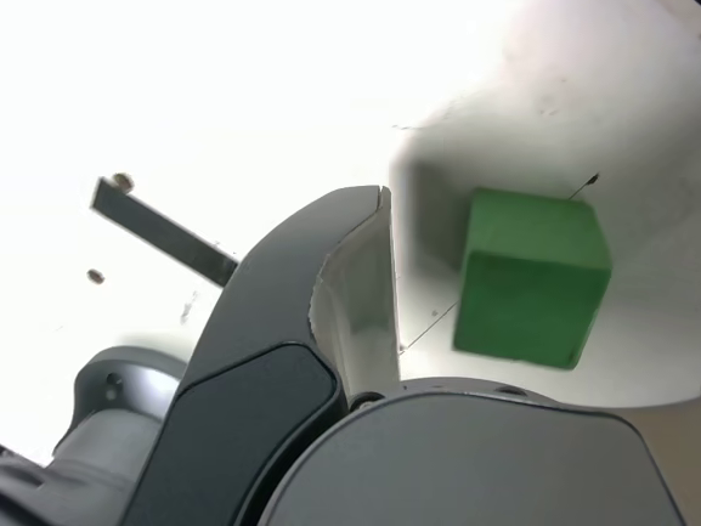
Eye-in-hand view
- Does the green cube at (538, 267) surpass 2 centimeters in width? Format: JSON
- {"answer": true}
